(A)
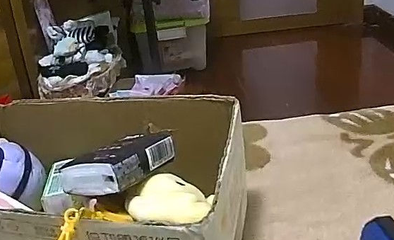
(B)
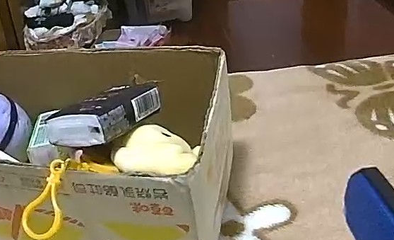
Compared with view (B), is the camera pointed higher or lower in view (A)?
Higher
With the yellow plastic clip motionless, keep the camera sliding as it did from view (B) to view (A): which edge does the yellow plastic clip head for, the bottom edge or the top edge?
The bottom edge
